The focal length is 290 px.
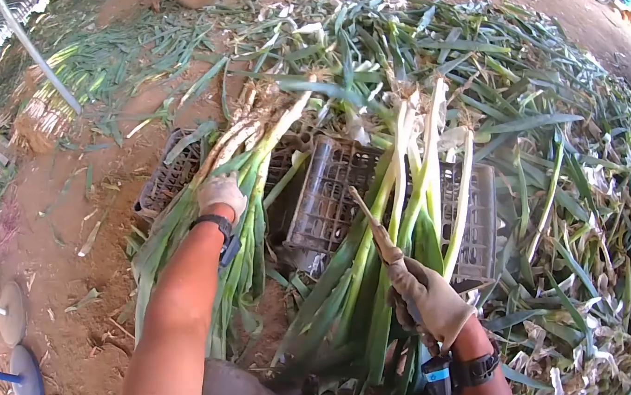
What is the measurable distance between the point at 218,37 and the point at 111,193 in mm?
1129

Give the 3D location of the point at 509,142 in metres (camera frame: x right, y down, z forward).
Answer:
(0.665, -0.170, 0.791)

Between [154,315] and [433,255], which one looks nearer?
[154,315]

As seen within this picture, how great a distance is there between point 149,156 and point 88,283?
2.102 feet

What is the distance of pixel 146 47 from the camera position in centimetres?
157.3

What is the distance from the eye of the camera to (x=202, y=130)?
0.78m

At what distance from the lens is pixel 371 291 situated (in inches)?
20.34

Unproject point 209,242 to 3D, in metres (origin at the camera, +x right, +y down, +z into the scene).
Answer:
(-0.163, 0.072, 0.421)

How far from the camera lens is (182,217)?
0.63m

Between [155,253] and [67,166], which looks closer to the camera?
[155,253]

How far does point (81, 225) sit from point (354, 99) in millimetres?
1315

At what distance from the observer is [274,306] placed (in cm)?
82.0

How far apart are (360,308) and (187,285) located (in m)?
0.32

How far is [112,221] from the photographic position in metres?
1.00

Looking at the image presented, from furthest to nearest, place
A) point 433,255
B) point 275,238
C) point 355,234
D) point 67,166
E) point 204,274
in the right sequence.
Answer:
point 67,166
point 275,238
point 355,234
point 433,255
point 204,274

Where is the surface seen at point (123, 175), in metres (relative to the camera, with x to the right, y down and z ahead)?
(-0.882, -0.089, 1.100)

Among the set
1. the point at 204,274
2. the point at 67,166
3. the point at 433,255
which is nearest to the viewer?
the point at 204,274

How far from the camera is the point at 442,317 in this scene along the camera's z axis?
0.30 m

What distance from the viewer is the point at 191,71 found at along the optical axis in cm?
136.8

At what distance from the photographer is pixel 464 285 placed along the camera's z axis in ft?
2.30

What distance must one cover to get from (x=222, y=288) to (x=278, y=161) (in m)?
0.35

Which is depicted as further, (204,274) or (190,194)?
(190,194)

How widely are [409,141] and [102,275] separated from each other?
3.863 feet
